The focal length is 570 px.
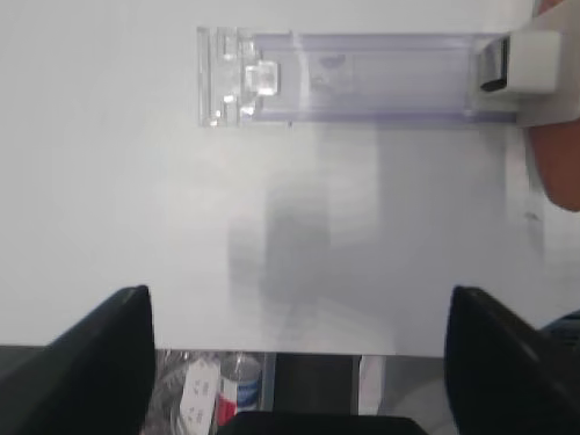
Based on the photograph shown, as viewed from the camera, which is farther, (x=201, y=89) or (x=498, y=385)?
(x=201, y=89)

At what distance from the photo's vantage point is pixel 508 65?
0.593 ft

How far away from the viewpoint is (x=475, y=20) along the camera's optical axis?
0.218 metres

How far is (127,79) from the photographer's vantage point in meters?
0.227

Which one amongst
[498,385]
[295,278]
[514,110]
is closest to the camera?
[498,385]

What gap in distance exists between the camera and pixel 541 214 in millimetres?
229

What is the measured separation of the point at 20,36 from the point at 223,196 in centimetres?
10.3

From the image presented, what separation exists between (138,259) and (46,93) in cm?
7.7

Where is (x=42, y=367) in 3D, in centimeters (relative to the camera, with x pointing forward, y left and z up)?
(8.7, 3.7, -2.2)

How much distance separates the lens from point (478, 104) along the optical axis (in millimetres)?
222

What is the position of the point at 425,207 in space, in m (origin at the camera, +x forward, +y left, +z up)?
(0.230, -0.055, 0.004)

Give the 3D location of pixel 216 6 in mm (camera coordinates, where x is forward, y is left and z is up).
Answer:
(220, 29, 83)

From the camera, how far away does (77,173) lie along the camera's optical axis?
0.769 feet

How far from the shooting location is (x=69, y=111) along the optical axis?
23.0cm

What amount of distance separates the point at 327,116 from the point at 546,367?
155mm

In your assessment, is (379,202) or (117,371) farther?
(379,202)

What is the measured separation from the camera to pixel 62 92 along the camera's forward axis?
229 mm

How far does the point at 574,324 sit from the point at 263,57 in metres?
0.170

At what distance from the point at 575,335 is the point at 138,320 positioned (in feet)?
0.669

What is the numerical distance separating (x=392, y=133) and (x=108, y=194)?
11.9cm

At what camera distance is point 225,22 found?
0.726ft

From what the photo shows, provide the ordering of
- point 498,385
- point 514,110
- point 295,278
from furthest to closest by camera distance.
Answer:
1. point 295,278
2. point 514,110
3. point 498,385

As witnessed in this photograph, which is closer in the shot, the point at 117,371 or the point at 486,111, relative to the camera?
the point at 117,371
